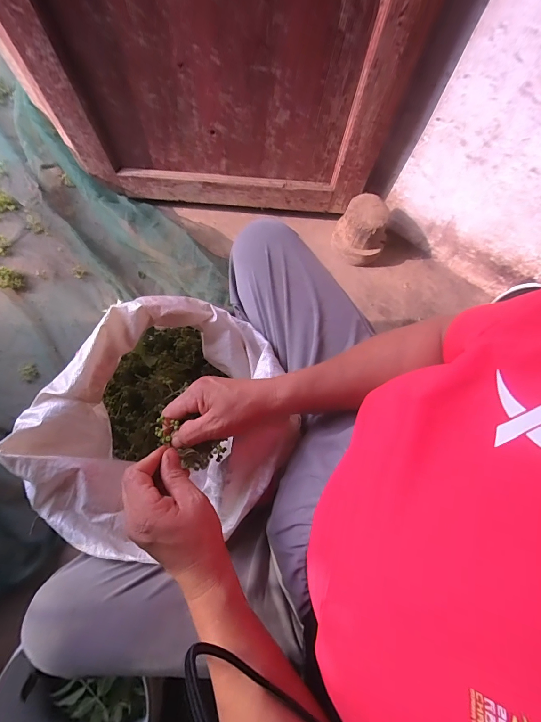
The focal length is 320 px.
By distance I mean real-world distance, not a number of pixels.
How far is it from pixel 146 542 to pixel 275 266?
37.4 cm

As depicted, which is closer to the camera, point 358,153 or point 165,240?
point 358,153

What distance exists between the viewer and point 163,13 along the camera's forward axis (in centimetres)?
59.3

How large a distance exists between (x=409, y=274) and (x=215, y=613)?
991 millimetres

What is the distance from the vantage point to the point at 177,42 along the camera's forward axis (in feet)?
2.064

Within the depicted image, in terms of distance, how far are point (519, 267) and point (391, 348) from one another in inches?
29.16

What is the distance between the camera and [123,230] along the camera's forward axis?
928mm

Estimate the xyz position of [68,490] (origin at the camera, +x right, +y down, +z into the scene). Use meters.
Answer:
(-0.256, 0.166, 0.383)

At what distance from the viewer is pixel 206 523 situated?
0.906ft

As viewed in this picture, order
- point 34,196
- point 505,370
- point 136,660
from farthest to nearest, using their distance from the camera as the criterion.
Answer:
point 34,196, point 136,660, point 505,370

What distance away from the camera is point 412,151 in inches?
31.92

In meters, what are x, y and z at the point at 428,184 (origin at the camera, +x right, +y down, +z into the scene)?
(0.385, -0.425, 0.846)

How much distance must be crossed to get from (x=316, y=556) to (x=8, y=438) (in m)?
0.372

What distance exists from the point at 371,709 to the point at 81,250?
1024mm

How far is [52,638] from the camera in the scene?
12.02 inches

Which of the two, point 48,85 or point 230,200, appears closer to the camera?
point 48,85

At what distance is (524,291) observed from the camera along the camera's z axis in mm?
808

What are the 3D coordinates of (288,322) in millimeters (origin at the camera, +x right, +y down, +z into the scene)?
(25, -52, 471)

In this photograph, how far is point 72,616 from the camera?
1.033ft

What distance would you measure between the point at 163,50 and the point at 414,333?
0.706 metres

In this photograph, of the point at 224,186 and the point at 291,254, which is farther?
the point at 224,186

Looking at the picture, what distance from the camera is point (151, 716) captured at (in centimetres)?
45.8

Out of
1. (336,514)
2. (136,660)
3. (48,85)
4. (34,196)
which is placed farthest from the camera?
(34,196)
